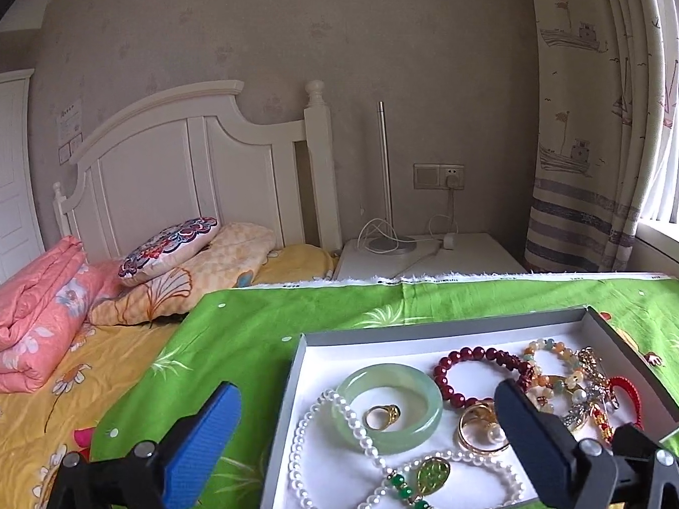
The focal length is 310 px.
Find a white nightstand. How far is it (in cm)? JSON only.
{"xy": [475, 254], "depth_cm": 86.2}
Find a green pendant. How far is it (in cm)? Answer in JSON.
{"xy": [434, 472], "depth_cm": 16.4}
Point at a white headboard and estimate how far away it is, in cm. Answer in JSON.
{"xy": [178, 155], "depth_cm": 89.6}
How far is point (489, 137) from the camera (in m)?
0.879
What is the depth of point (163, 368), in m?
0.267
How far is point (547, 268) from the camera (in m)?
0.735
